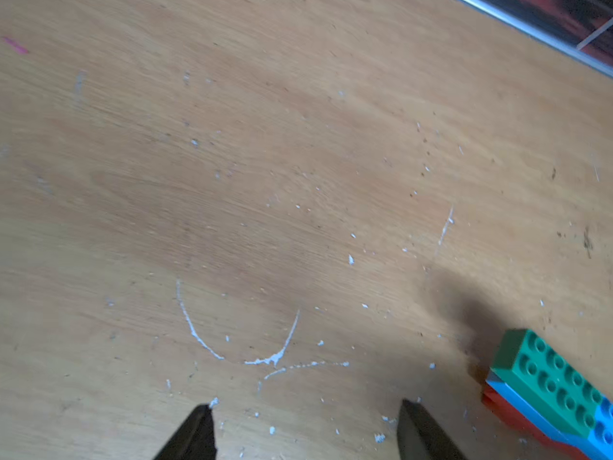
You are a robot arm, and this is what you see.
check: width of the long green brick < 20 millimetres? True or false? false
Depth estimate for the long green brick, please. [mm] 211
